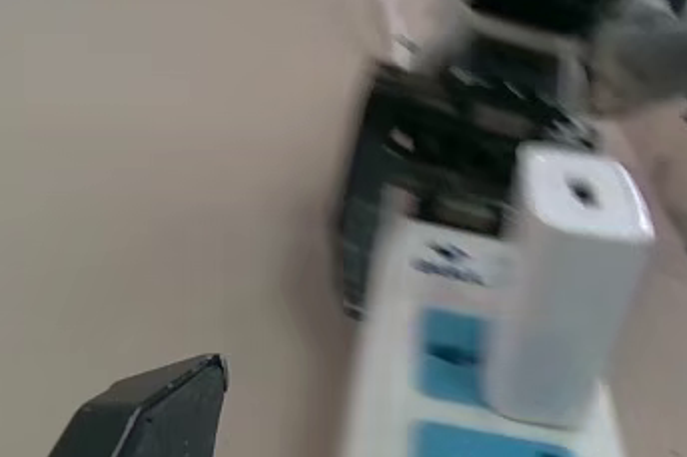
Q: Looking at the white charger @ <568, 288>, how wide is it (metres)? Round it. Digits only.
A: 0.02
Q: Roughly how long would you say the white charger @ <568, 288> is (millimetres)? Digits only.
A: 55
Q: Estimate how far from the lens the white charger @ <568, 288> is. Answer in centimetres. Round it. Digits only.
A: 14
